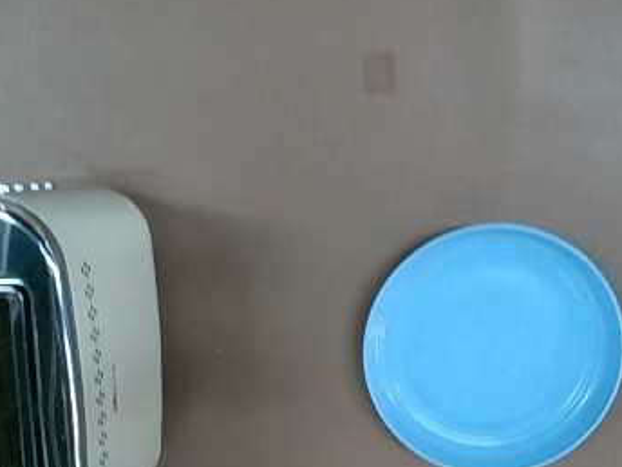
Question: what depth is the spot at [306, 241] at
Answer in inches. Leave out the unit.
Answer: 21.6

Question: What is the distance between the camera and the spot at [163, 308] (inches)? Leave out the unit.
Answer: 22.1

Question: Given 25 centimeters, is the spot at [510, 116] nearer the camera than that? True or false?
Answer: false

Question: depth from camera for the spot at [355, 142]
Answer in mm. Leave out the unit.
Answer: 540

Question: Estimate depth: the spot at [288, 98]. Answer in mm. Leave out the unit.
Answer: 540

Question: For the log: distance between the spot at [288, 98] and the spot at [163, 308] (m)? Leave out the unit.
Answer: 0.192

